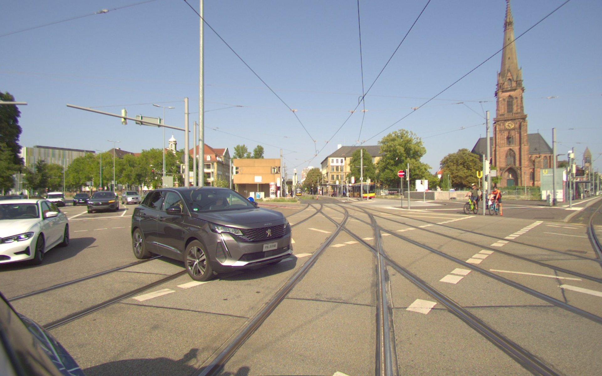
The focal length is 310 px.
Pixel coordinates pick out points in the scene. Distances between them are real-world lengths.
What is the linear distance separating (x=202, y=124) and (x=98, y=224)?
938 cm

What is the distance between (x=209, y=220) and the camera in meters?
5.30

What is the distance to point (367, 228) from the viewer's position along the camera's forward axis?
40.8 feet

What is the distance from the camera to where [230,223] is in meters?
5.25

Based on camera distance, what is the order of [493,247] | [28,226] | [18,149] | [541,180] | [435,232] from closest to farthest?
[28,226] → [493,247] → [435,232] → [541,180] → [18,149]

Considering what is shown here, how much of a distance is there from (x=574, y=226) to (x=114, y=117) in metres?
22.9

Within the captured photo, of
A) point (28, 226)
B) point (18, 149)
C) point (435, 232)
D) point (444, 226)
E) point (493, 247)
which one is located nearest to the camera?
point (28, 226)

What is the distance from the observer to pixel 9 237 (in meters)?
6.56

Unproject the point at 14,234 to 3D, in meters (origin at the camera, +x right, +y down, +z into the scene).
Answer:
(-6.00, 0.98, 6.65)

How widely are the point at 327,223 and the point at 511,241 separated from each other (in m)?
7.64

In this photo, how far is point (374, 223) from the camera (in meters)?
14.9

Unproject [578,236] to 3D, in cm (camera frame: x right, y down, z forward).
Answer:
(904, 155, 1004)

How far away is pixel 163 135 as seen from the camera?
39787 millimetres

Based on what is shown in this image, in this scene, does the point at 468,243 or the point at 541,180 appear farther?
the point at 541,180

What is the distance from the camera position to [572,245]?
844 cm

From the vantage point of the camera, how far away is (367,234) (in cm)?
1084

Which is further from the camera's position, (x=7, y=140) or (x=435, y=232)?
(x=7, y=140)

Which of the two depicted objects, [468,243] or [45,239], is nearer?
[45,239]

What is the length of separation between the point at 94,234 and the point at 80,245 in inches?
123

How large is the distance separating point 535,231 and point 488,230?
4.94 ft

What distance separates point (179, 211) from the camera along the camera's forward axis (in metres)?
5.86

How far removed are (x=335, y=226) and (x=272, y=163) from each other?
47973mm

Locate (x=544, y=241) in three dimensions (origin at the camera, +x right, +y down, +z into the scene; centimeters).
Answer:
(728, 155, 919)
